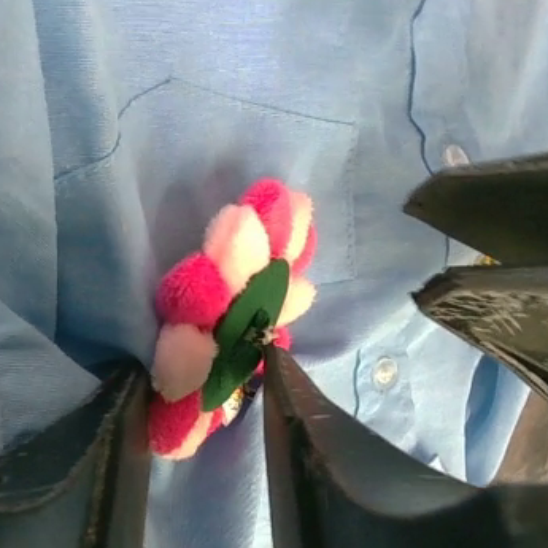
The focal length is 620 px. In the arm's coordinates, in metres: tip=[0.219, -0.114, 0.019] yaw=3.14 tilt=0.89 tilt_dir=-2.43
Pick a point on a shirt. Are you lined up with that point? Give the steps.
Shirt: at (223, 30)
Spot straight below the gripper: (208, 364)
Gap right in the image ≈ 0.014 m
Gap up in the image ≈ 0.075 m
Image right, in the arm's axes = (cos(yaw), sin(yaw)) = (cos(3.14), sin(3.14)) = (-1.000, 0.002)
Image up, in the arm's axes = (-sin(yaw), cos(yaw)) = (-0.002, -1.000)
Move = gap right × image right + gap up × image up = 0.014 × (-1.000, 0.002) + 0.075 × (-0.002, -1.000) = (-0.014, -0.075) m
New position = tip + move = (0.219, -0.114) + (-0.014, -0.075) = (0.205, -0.189) m
Distance to move = √((-0.014)² + (-0.075)²) = 0.076 m
Lined up (within 0.02 m)? 0.076 ≥ 0.02, so no
